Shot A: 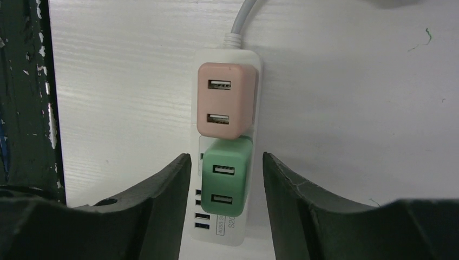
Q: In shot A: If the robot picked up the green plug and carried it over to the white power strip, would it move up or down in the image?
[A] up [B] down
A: B
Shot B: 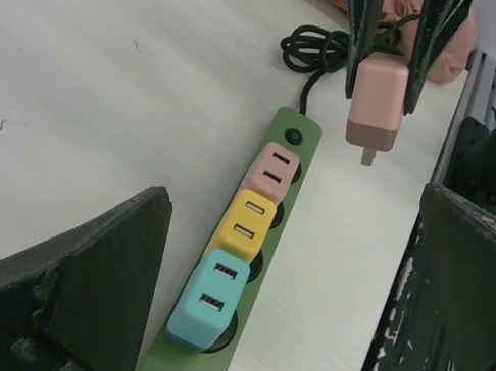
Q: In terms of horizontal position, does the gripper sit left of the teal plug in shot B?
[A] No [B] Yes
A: A
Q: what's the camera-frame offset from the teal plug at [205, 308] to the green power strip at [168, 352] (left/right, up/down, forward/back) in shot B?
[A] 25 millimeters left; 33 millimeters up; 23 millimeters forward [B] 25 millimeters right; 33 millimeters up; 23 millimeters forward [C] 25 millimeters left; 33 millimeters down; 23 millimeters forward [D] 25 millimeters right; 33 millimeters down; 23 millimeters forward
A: C
